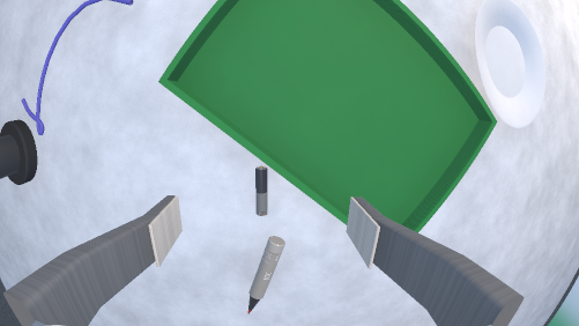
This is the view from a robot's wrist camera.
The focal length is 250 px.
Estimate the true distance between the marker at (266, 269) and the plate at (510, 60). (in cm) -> 37 cm
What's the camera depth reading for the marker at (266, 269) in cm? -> 23 cm
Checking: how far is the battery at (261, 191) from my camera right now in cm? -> 22 cm
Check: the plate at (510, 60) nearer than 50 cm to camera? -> yes
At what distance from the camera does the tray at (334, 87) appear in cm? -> 21 cm
